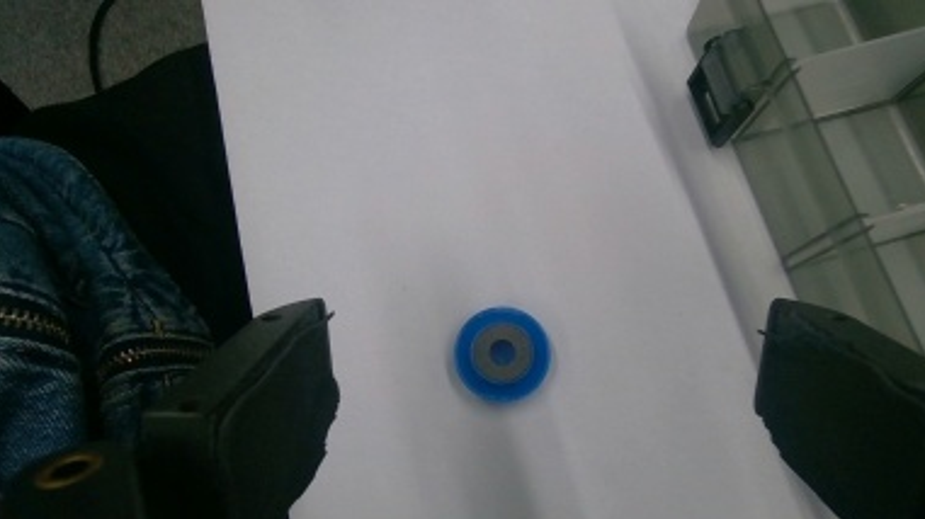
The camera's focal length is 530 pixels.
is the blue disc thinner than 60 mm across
yes

